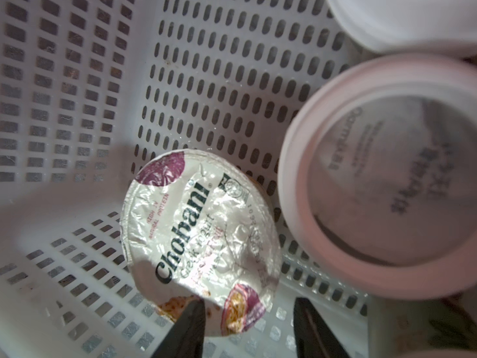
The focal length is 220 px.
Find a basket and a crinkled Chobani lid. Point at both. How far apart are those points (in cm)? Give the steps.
Basket: at (38, 233), depth ~ 15.5 cm
Crinkled Chobani lid: at (201, 230), depth ~ 11.6 cm
Difference in the image plane ~ 12.3 cm
Depth difference = 15.5 - 11.6 = 3.9 cm
Distance = sqrt(difference in the image plane**2 + depth difference**2) = sqrt(12.3**2 + 3.9**2) = 12.9 cm
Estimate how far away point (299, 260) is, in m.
0.16
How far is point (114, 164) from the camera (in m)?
0.20
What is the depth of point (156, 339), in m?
0.12
